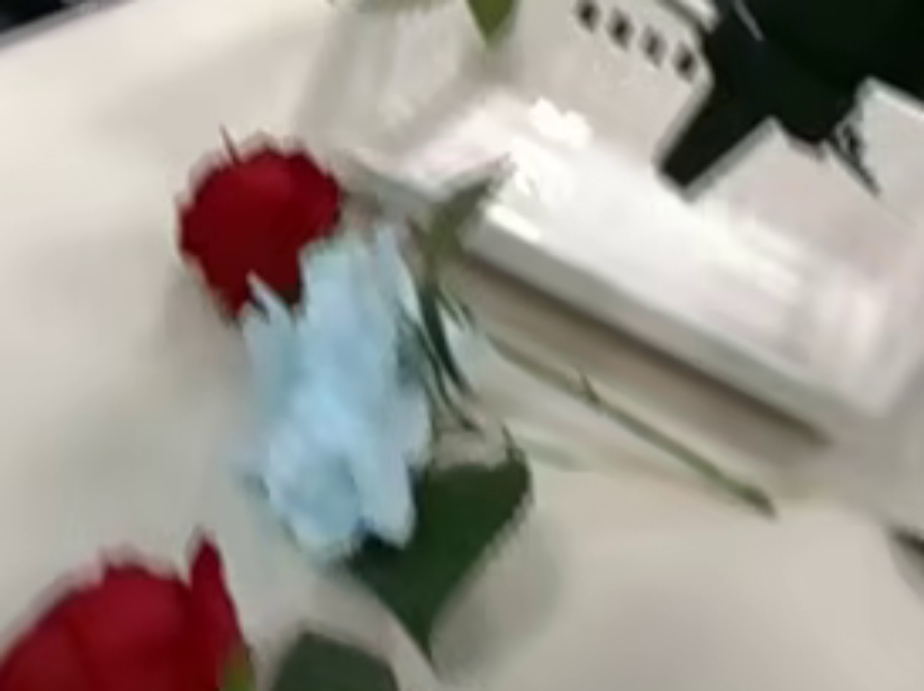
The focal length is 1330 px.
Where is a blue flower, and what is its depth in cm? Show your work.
Position in the image: (342, 396)
Opposite edges: (333, 238), (341, 555)
Size in pixels = √((341 - 333)² + (555 - 238)²) = 317 px
Physical size ≈ 12.0 cm
Depth = focal length × physical size / size in pixels = 1330 × 12.0 / 317 = 50.3 cm
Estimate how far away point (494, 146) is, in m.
0.835
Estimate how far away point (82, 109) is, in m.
0.691
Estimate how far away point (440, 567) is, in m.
0.486
